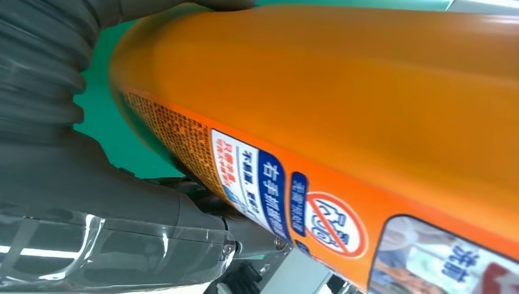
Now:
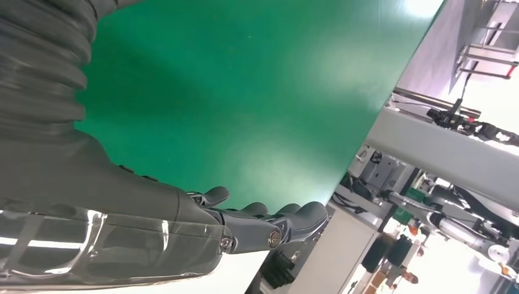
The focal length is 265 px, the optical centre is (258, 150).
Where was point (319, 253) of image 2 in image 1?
[286, 270]
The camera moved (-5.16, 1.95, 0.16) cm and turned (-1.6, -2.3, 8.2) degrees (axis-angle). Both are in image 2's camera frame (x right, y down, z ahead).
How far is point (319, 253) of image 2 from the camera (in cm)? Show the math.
Same point in image 1: (286, 270)
Lens distortion: small
With the camera's turn undone = (286, 270) rotated by (1.6, 2.3, -8.2) degrees = (313, 256)
Shift in x = 313 − 319 = -6 px, too small to triangulate
Depth ≈ 231.5 cm
